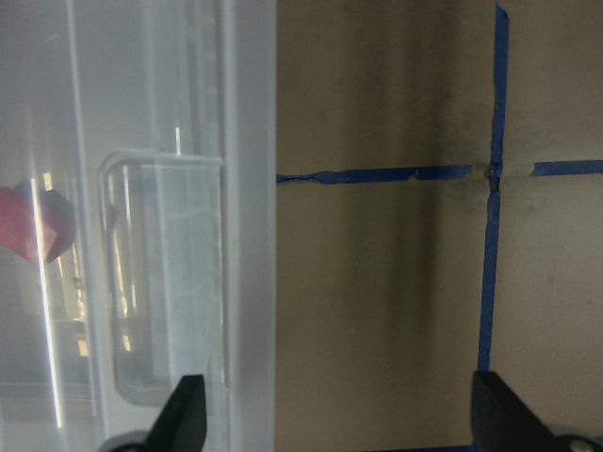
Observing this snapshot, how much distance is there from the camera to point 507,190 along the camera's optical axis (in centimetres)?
32.7

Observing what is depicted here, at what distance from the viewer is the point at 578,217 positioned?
13.12 inches

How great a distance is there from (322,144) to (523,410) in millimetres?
230

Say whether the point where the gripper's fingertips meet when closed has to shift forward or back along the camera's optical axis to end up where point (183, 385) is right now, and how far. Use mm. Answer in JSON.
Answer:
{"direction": "back", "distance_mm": 26}

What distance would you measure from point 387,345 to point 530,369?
0.123 m

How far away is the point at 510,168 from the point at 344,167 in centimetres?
12.4

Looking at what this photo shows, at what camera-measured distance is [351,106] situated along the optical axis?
31.1cm

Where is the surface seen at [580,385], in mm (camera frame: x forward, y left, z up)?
(364, -230, -137)

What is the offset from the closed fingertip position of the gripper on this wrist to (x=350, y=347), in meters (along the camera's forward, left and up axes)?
(0.190, -0.024, -0.040)

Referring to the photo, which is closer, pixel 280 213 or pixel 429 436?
pixel 280 213

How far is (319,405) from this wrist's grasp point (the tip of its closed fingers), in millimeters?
220

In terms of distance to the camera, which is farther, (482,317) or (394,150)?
(482,317)

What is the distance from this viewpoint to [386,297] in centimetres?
34.2

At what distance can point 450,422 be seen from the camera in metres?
0.368

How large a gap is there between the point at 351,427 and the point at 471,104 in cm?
27.6

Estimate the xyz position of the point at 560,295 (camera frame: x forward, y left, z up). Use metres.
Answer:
(0.346, -0.202, -0.058)

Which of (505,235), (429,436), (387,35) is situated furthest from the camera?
(429,436)

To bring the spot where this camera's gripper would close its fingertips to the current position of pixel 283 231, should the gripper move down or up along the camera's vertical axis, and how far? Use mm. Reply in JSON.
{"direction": "up", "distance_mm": 54}

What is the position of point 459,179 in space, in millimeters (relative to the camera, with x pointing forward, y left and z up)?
(324, -113, 33)

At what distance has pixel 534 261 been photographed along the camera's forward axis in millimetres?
340

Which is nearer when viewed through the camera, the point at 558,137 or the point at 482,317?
the point at 558,137

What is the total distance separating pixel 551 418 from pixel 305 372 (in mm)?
216

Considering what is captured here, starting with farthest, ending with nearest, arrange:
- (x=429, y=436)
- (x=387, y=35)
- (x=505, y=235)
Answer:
(x=429, y=436), (x=505, y=235), (x=387, y=35)

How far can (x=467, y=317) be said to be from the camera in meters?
0.348

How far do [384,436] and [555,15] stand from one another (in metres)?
0.350

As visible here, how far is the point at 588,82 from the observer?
0.312 metres

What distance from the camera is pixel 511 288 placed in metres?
0.344
